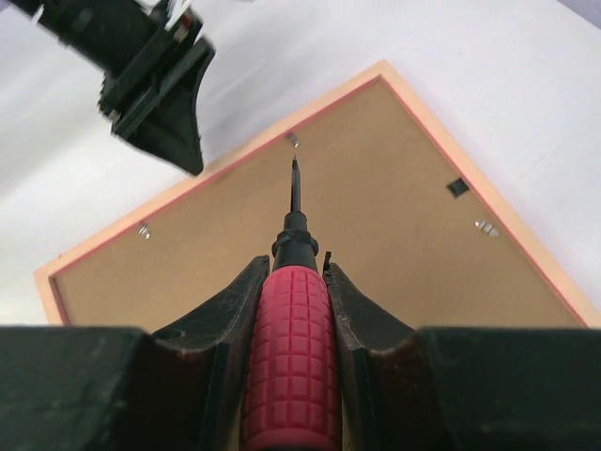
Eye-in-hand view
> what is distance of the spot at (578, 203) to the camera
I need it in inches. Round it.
13 inches
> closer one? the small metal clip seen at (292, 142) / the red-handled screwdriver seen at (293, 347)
the red-handled screwdriver
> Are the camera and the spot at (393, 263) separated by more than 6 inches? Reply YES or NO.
YES
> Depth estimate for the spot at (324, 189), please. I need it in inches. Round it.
14 inches
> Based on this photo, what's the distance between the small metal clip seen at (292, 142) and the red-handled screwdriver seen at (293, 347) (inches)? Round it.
12 inches
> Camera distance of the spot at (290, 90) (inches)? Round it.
16 inches
